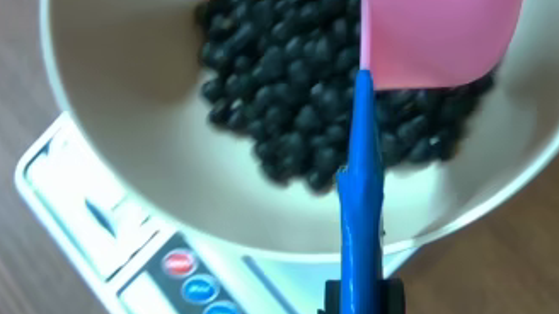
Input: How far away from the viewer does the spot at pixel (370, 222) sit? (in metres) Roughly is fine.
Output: Approximately 0.09 metres.
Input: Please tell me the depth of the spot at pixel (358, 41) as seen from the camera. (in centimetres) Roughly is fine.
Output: Approximately 20 centimetres.
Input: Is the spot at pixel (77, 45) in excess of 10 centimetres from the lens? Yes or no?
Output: Yes.
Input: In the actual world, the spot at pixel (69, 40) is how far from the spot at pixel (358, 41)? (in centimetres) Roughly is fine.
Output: Approximately 9 centimetres.
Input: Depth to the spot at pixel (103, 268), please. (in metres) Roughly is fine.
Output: Approximately 0.25 metres.
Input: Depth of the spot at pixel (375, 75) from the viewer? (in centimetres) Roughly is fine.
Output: Approximately 13 centimetres.
